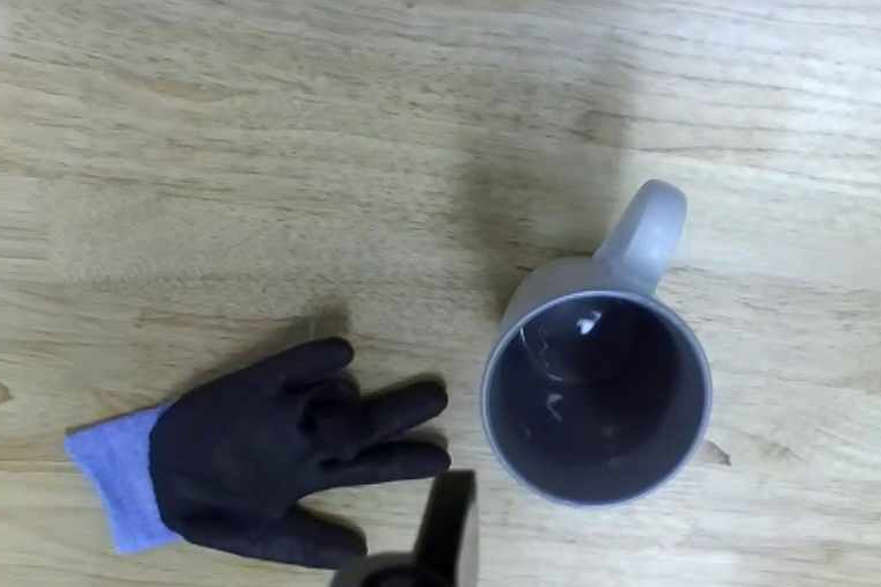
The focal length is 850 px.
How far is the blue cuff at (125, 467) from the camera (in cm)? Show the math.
True size ≈ 7.2 cm
Endpoints: (113, 419), (147, 548)
Size in pixels = √((147 - 113)² + (548 - 419)²) = 133 px
Depth = focal length × true size / size in pixels = 850 × 7.2 / 133 = 46.0 cm
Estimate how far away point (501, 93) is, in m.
0.394
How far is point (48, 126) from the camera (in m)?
0.392
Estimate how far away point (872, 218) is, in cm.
41.7
